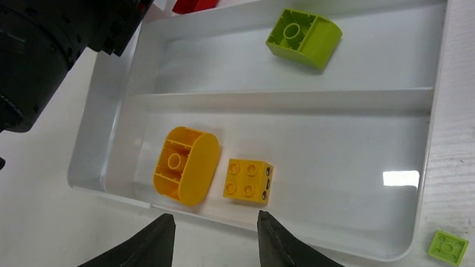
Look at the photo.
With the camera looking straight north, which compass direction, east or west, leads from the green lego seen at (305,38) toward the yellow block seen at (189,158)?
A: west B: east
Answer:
A
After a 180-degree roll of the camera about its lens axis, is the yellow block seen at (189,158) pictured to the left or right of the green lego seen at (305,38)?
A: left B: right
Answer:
B
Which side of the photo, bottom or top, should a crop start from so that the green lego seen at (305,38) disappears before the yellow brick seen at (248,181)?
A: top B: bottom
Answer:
A
